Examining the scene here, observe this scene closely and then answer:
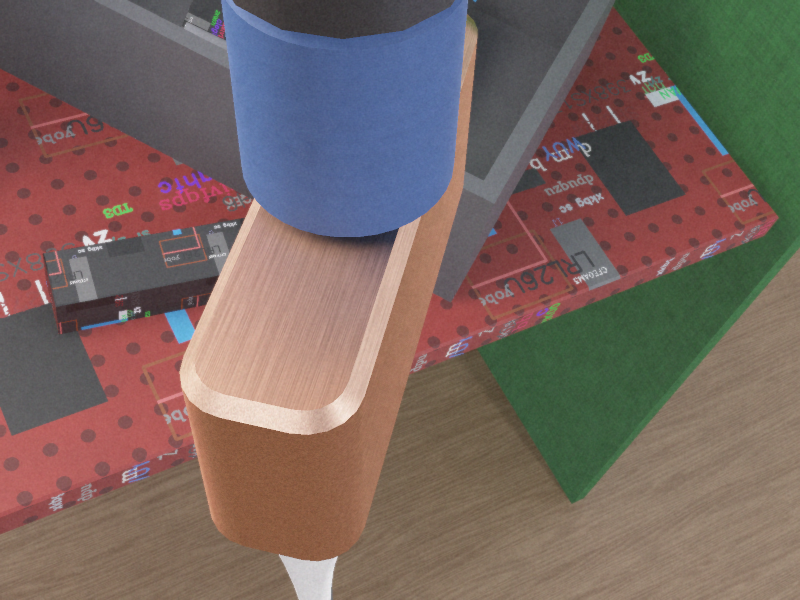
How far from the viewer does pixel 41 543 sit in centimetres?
130.9

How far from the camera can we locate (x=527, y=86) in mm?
945

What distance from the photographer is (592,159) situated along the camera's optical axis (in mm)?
920

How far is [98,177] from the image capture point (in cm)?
81.6

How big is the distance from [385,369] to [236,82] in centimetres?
6.6

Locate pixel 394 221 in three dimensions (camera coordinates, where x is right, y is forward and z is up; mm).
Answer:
(-1, 231, 16)

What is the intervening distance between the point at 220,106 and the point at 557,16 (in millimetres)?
332

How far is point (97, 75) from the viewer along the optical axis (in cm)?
80.4

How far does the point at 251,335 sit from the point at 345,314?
1.9 cm

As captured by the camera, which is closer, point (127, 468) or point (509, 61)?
point (127, 468)

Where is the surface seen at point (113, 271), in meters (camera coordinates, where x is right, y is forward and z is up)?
(-0.187, 0.735, 0.019)

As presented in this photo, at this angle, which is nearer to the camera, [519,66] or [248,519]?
[248,519]

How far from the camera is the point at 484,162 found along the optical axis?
892 millimetres

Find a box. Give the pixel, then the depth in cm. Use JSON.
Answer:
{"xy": [137, 275], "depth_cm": 73.7}

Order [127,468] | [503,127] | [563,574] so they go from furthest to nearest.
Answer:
[563,574] > [503,127] > [127,468]

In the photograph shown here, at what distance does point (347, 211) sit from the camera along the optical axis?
0.226 metres

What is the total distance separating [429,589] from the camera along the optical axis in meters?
1.370

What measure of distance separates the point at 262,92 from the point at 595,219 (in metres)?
0.702
